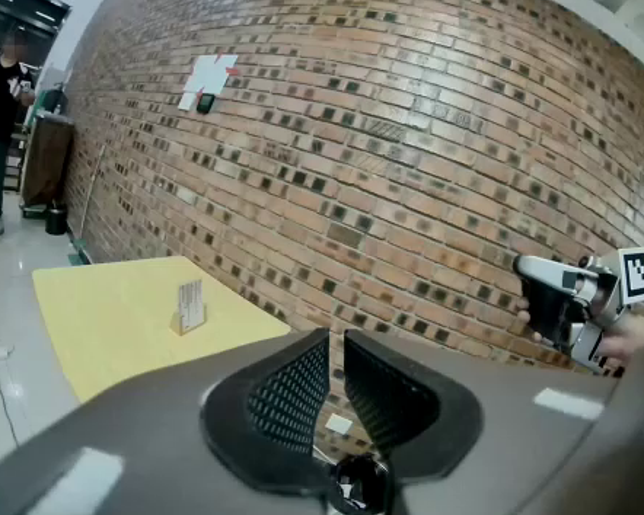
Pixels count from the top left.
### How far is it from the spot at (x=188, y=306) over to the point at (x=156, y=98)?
around 122.4 cm

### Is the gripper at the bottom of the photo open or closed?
The gripper is slightly open, with a narrow gap between its two jaws.

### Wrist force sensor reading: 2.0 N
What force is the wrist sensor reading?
2.0 N

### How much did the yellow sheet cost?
I can't tell from a photo how much the yellow sheet cost.

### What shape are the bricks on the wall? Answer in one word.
Rectangular

